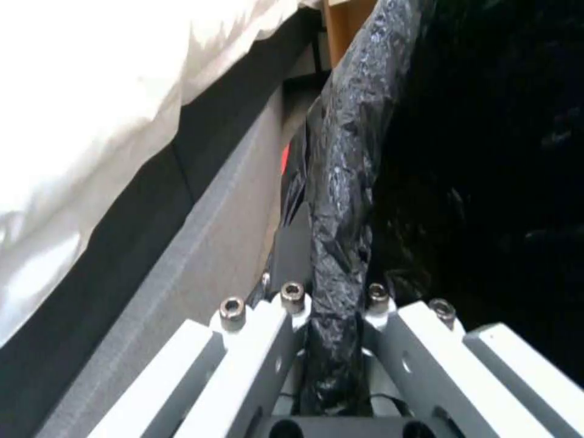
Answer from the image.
Operator: Quick one: depth of the surface at x=103, y=56? A rough figure will do.
Robot: 249 mm
Operator: what depth is the surface at x=59, y=184 at
A rough figure will do.
Robot: 224 mm
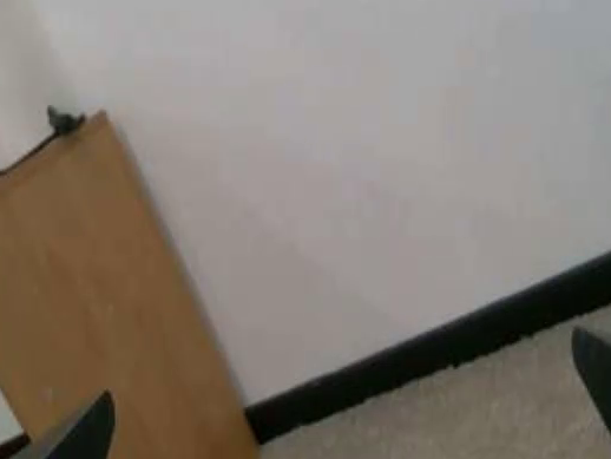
Operator: Quick one: depth of the surface at x=168, y=366? A rough figure will do.
Robot: 713 mm
Operator: what depth is the surface at x=72, y=11 at
A rough figure will do.
Robot: 744 mm
